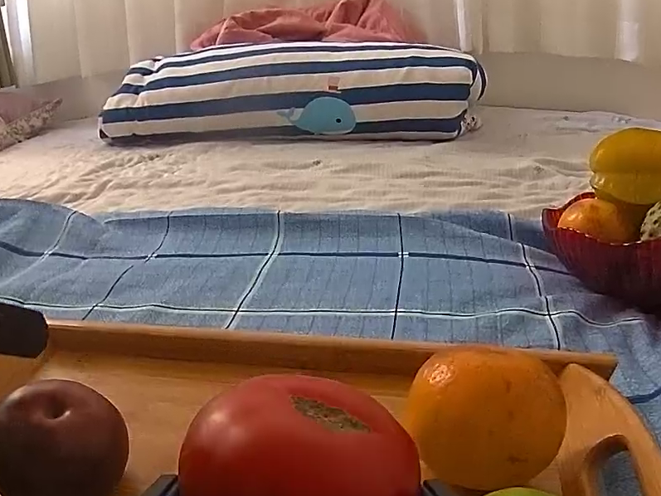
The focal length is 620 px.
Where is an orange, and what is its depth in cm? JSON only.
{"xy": [486, 414], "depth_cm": 22.6}
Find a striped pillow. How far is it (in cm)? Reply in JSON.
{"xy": [269, 89], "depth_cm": 102.9}
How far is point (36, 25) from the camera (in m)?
1.552
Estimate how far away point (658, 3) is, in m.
1.236
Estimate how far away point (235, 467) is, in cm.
12.5
